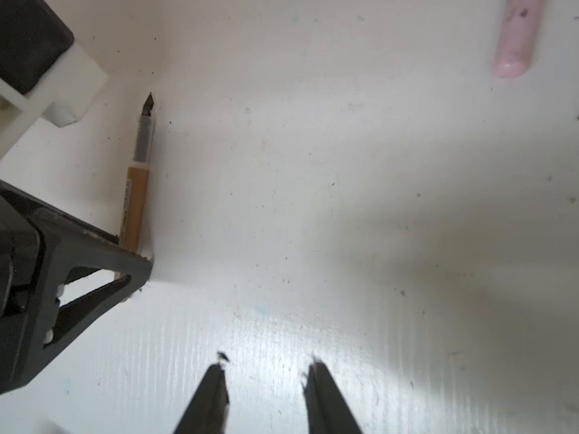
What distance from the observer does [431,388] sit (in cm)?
13.7

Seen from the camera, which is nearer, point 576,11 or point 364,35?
point 576,11

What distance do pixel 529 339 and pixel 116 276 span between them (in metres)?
0.214

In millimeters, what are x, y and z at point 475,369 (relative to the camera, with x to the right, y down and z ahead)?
(68, 52, 131)

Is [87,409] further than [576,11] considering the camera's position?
Yes

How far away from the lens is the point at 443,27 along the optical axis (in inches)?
5.31

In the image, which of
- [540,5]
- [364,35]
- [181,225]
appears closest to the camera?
[540,5]

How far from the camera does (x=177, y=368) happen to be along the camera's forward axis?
19.0 cm

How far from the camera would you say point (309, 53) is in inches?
6.23

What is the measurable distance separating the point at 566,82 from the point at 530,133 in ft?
0.062

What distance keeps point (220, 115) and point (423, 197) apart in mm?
111

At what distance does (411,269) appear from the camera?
0.459ft

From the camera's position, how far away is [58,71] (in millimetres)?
115

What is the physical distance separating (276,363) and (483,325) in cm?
8.9

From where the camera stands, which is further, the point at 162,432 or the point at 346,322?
the point at 162,432

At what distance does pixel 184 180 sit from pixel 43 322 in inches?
3.65

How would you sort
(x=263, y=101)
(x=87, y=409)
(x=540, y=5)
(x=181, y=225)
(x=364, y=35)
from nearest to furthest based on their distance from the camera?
(x=540, y=5), (x=364, y=35), (x=263, y=101), (x=181, y=225), (x=87, y=409)

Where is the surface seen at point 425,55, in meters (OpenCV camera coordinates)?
(0.055, -0.063, 0.137)

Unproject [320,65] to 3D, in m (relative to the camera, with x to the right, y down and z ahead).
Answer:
(0.015, -0.068, 0.156)

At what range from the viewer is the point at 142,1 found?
0.685 feet

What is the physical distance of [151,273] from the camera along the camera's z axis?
0.653 feet

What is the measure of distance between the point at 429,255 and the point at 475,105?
0.186 ft

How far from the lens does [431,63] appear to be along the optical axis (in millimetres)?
136
